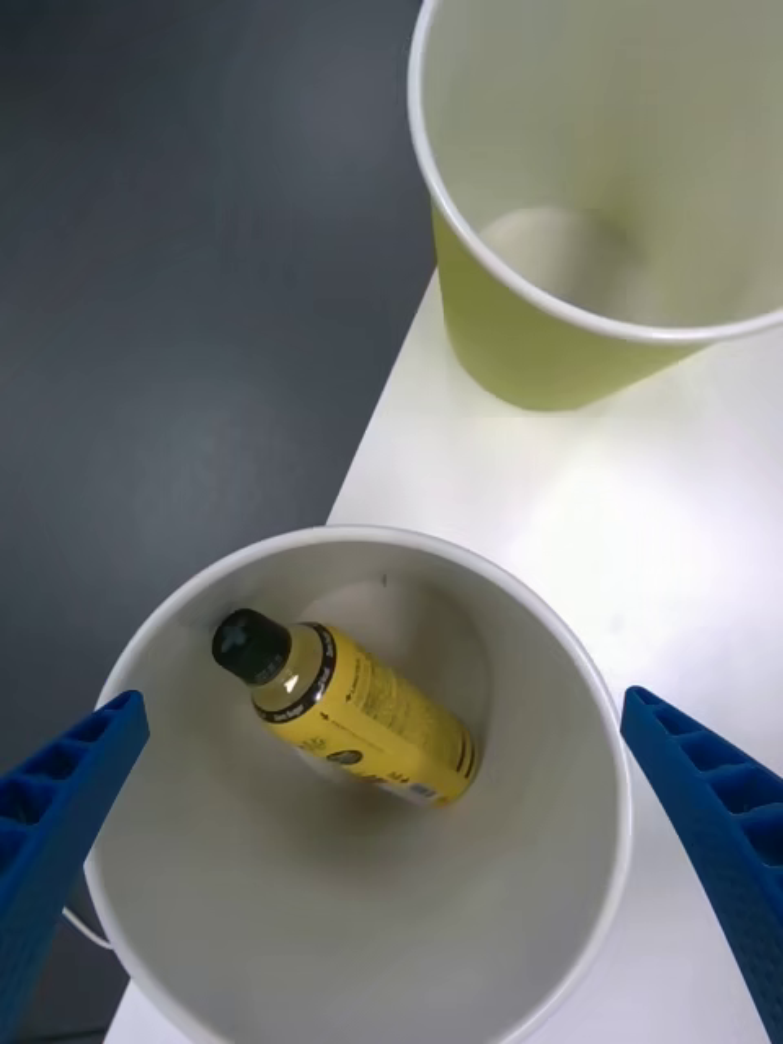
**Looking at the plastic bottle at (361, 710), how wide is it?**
~5.8 centimeters.

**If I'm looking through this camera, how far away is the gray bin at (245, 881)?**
~30.9 centimeters.

